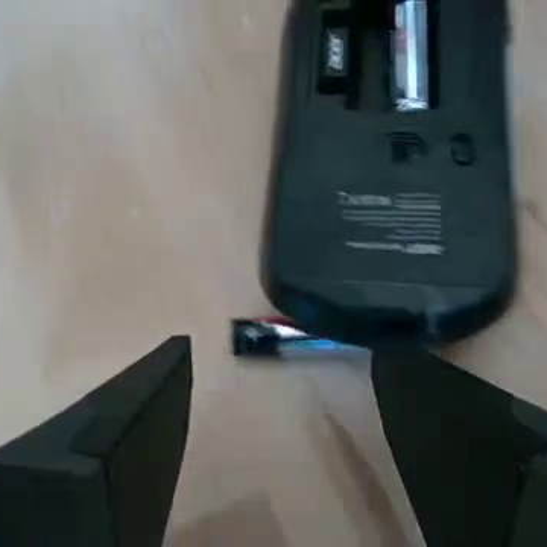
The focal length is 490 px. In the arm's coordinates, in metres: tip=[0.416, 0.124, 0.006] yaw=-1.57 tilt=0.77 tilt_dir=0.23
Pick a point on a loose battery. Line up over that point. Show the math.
Loose battery: at (280, 338)
Spot straight below the gripper: (306, 377)
Offset right in the image: about -0.006 m
Offset up in the image: about 0.010 m
Image right, in the arm's axes = (cos(yaw), sin(yaw)) = (cos(-1.57), sin(-1.57)) = (0.001, -1.000)
Image up, in the arm's axes = (-sin(yaw), cos(yaw)) = (1.000, 0.001)
Move = offset right * image right + offset up * image up = -0.006 * (0.001, -1.000) + 0.010 * (1.000, 0.001) = (0.010, 0.006) m
New position = tip + move = (0.416, 0.124) + (0.010, 0.006) = (0.426, 0.130) m
Length of the move = sqrt(0.010^2 + 0.006^2) = 0.012 m
Lined up before the move (within 0.02 m)? 0.012 < 0.02, so yes
